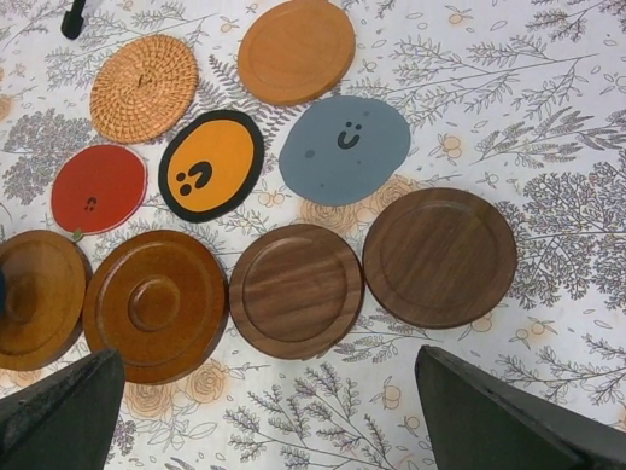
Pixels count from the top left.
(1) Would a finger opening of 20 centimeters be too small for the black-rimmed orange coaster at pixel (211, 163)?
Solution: Nope
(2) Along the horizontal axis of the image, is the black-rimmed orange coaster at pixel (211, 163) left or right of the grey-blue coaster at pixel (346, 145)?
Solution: left
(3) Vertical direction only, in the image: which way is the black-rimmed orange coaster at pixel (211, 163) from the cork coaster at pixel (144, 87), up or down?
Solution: down
